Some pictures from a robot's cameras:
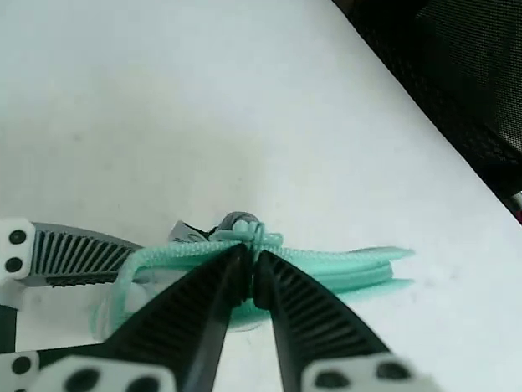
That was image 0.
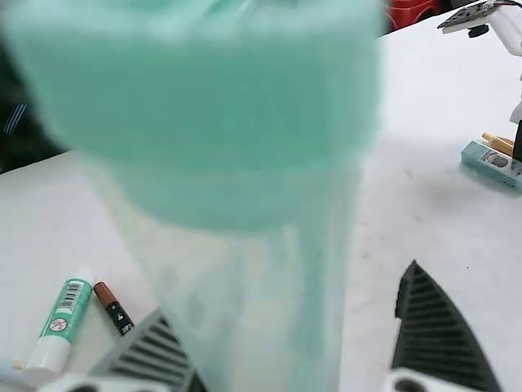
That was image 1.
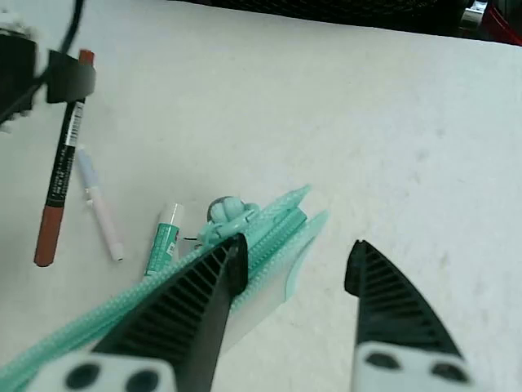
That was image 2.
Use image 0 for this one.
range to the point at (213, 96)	14.1 inches
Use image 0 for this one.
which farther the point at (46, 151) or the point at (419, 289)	The point at (419, 289)
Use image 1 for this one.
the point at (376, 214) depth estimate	10.9 inches
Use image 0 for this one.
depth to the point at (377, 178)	15.1 inches
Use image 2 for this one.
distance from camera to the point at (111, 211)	12.1 inches
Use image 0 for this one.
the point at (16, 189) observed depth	11.7 inches
